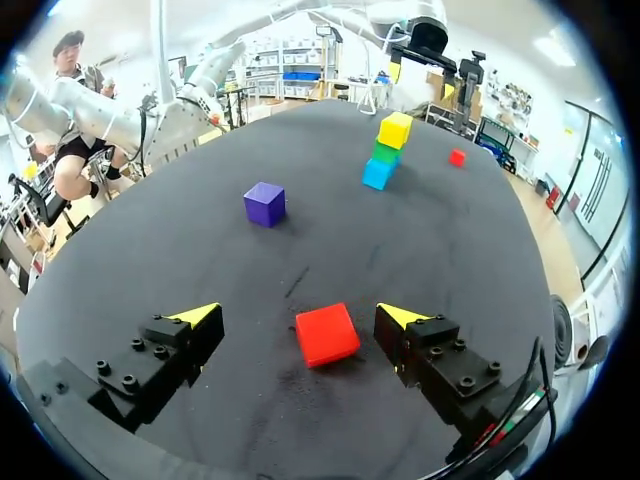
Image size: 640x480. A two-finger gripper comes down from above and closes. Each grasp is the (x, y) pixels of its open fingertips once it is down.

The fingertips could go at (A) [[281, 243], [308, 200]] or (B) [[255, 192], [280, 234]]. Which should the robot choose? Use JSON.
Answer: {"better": "B", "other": "misses"}

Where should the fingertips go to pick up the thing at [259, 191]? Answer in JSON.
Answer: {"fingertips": [[242, 200], [299, 217]]}

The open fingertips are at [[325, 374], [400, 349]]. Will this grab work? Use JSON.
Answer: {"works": false, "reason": "finger_hits_object"}

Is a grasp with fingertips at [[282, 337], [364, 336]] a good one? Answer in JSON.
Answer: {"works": true}

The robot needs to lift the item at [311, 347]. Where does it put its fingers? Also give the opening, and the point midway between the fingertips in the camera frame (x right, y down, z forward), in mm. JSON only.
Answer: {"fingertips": [[283, 352], [361, 329]], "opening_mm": 54, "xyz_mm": [12, 71, 123]}

